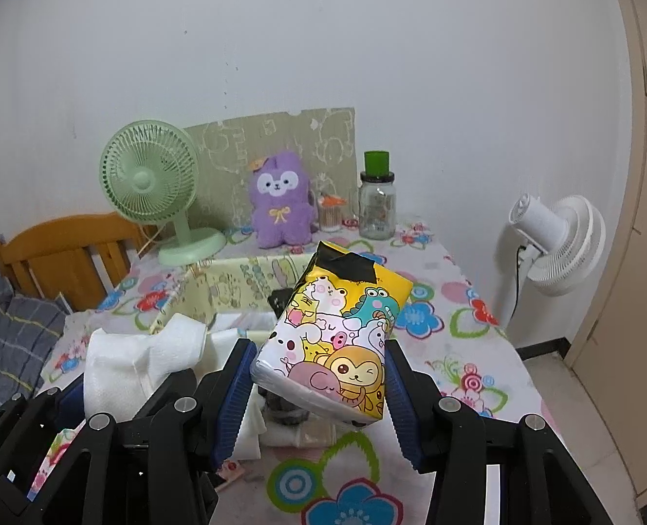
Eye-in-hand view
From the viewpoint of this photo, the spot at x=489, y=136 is 0.66 m away.
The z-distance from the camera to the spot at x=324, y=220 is 0.68 m.
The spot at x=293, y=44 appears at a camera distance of 0.55 m.
